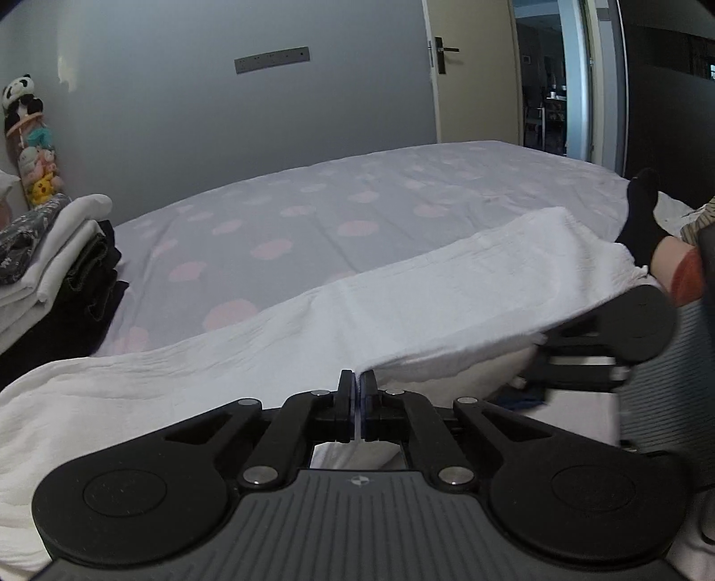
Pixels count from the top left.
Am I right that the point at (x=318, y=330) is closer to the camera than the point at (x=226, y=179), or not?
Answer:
Yes
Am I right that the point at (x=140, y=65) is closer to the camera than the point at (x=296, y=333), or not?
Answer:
No
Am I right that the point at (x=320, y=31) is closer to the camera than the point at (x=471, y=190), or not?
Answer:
No
